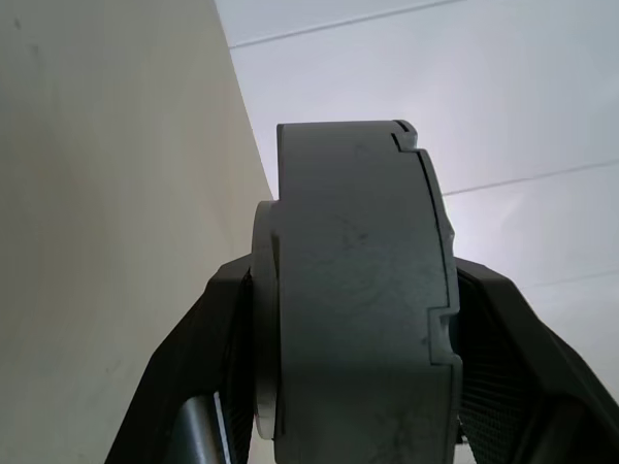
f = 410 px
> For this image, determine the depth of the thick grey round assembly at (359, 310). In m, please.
0.069
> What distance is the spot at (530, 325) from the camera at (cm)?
6.7
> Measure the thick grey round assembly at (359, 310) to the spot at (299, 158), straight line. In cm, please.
3.6
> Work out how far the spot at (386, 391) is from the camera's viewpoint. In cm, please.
6.7
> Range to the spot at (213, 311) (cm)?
7.1
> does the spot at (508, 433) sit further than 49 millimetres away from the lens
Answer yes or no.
yes
